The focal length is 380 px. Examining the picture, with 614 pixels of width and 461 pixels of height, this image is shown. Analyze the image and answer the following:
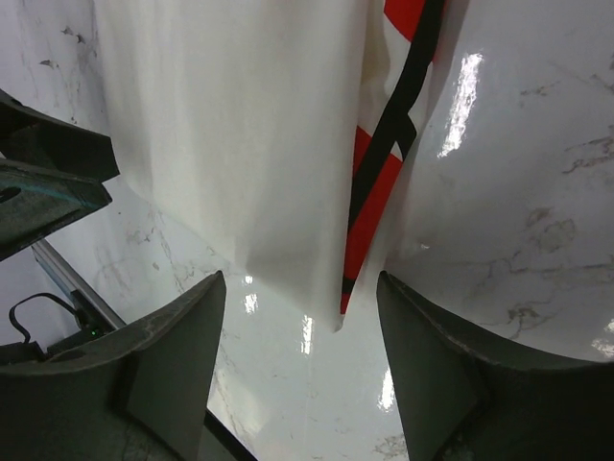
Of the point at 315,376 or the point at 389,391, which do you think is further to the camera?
the point at 315,376

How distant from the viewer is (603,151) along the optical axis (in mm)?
91

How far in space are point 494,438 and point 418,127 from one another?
0.089 m

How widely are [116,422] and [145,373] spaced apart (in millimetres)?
12

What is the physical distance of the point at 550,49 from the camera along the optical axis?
9.1 centimetres

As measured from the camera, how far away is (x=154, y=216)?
27.9 centimetres

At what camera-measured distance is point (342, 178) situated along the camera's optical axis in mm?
119

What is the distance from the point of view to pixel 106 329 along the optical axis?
0.483 m

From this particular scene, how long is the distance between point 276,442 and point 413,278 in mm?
204

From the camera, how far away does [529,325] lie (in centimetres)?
11.8

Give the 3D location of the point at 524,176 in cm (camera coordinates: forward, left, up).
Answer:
(10.4, -6.2, 1.5)

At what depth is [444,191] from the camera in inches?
4.79

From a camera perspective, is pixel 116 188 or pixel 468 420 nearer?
pixel 468 420

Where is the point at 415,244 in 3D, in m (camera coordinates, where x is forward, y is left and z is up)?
(0.136, -0.040, -0.005)

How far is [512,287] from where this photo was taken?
0.118 metres

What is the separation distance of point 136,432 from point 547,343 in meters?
0.118

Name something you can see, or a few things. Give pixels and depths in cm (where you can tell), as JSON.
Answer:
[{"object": "red panel", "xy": [369, 202], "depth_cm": 12.5}, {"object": "white t-shirt", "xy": [221, 125]}]

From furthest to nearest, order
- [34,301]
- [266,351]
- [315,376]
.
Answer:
1. [34,301]
2. [266,351]
3. [315,376]
